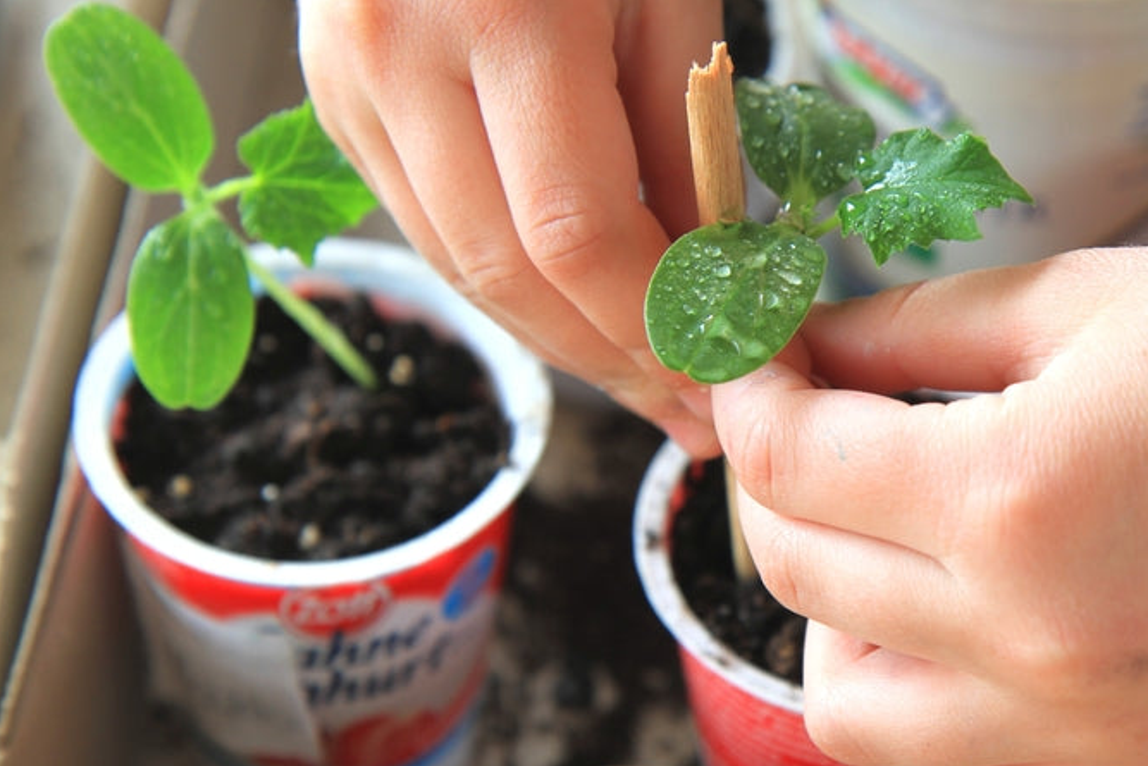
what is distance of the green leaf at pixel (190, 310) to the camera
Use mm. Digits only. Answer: 462
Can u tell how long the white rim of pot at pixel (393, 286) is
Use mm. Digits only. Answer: 99
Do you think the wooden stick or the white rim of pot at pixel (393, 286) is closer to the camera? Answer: wooden stick
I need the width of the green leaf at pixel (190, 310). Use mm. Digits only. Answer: 25
